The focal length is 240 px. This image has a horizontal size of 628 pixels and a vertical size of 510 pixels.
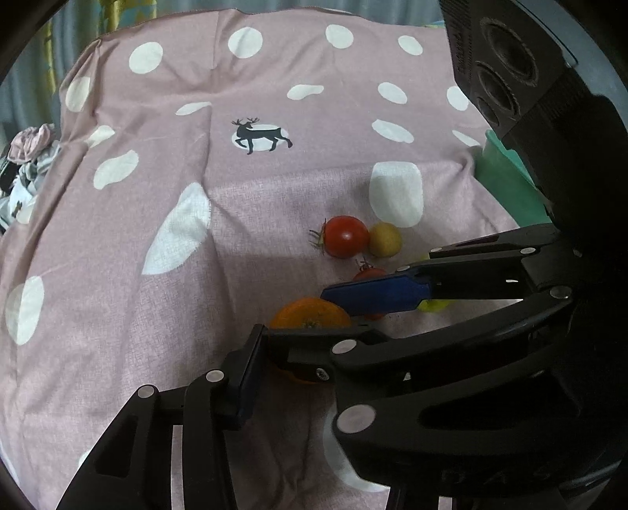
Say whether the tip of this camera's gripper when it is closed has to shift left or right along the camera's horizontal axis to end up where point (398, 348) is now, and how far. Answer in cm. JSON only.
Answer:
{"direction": "right", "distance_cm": 2.0}

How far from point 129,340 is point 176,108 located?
39.5cm

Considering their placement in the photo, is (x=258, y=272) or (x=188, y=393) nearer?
(x=188, y=393)

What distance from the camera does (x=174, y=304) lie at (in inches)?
4.33

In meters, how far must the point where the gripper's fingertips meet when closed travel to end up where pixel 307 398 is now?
0.038

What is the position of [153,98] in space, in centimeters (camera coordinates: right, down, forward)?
(-28.8, -30.9, 28.6)

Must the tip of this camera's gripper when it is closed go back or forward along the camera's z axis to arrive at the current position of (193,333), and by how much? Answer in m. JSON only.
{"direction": "back", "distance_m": 0.028}

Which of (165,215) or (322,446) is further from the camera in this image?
(165,215)

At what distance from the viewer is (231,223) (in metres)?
0.154

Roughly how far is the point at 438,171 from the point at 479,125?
445mm

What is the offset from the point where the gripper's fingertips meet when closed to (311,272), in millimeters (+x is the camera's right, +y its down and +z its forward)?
(0, -31, 29)

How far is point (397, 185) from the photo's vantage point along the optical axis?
0.200 m

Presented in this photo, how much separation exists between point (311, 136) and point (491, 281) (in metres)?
0.256

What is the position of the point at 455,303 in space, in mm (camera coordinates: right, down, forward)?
(108, 27, 158)

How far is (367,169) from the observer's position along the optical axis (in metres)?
0.189

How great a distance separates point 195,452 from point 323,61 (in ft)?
1.836

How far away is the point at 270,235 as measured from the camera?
16.9cm

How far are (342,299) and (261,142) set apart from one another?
210 mm

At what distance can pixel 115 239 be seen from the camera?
0.152 m

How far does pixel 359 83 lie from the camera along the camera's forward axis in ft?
1.257

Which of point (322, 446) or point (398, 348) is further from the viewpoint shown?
point (322, 446)

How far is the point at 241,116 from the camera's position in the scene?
285 millimetres

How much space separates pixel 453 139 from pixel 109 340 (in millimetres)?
540

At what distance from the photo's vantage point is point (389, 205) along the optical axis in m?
0.200

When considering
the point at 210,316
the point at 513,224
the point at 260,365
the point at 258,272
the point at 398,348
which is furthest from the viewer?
the point at 513,224

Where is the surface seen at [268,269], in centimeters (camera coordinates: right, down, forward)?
(-2.8, 0.1, 15.5)

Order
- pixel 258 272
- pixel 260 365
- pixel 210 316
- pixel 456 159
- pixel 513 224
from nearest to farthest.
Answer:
pixel 260 365, pixel 210 316, pixel 258 272, pixel 513 224, pixel 456 159
